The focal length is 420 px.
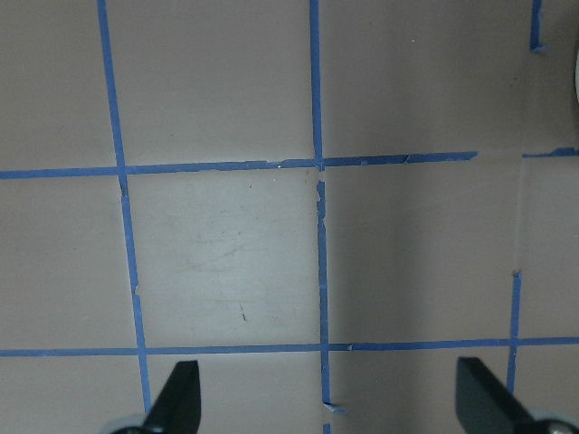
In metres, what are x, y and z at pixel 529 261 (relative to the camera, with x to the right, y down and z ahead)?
(0.292, 0.053, 0.514)

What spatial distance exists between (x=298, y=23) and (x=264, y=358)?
0.413 metres

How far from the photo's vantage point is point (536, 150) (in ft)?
1.600

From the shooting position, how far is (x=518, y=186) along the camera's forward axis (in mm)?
497

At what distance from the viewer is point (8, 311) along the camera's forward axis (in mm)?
549

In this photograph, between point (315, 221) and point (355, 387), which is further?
point (355, 387)

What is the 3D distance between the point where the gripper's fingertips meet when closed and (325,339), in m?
0.396

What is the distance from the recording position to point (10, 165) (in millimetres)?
510

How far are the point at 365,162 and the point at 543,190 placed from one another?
0.213 meters

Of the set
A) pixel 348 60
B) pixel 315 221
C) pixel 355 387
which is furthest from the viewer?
pixel 355 387

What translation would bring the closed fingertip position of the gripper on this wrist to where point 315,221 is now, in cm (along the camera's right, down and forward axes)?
(1.6, -5.5, 35.2)

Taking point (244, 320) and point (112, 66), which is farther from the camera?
point (244, 320)

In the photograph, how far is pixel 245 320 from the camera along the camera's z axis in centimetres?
54.0

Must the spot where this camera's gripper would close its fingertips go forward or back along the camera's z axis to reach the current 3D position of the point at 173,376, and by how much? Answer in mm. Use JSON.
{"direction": "back", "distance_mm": 28}

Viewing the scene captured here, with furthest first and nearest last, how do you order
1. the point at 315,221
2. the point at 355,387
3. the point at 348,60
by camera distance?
the point at 355,387 → the point at 315,221 → the point at 348,60

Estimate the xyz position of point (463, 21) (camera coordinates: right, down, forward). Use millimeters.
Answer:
(190, -218, 462)

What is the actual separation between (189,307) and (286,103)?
28.3 cm

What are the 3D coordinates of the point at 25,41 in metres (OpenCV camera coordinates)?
(-0.306, -0.205, 0.481)

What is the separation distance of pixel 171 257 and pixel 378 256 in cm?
25.8

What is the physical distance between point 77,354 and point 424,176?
1.653 feet

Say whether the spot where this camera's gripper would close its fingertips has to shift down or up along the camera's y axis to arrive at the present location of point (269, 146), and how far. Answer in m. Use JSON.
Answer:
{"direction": "up", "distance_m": 0.143}

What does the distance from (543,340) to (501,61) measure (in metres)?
0.349

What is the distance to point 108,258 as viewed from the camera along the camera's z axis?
0.530m

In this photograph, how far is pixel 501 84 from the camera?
1.557 ft

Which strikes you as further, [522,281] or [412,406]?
[412,406]

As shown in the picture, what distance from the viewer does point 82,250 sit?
1.735 feet

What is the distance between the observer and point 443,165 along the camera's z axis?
1.622ft
